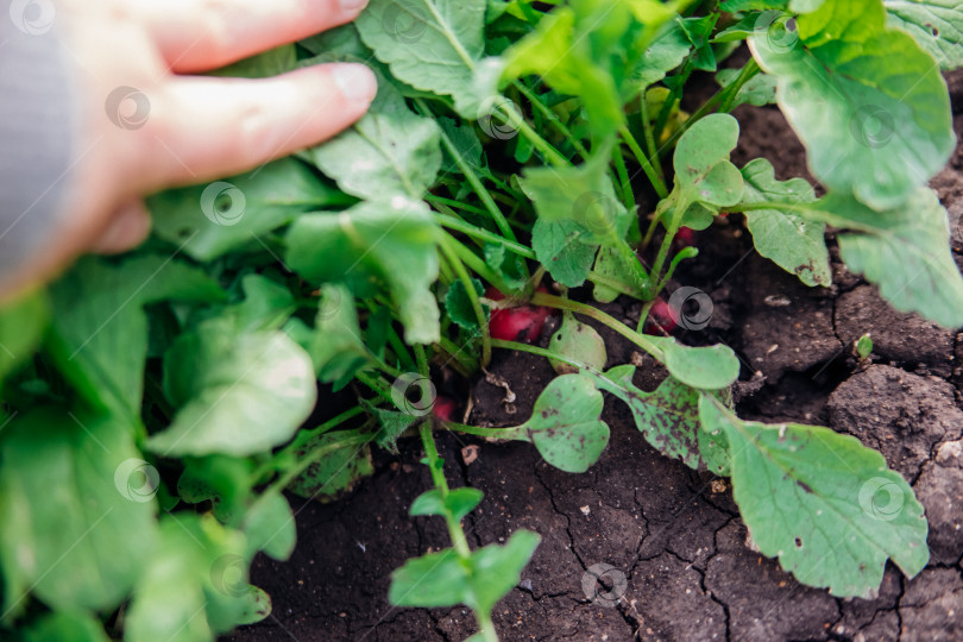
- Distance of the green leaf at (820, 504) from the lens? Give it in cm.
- Its depth is about 31 centimetres.
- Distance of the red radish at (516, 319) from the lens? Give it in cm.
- Its depth is about 35 centimetres.
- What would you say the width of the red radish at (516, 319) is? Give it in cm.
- Something like 2 centimetres.
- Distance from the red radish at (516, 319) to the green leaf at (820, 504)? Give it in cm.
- Around 12 centimetres, point to point.
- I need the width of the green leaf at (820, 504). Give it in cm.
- Just about 5 centimetres.
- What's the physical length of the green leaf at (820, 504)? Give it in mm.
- Roughly 89 millimetres.
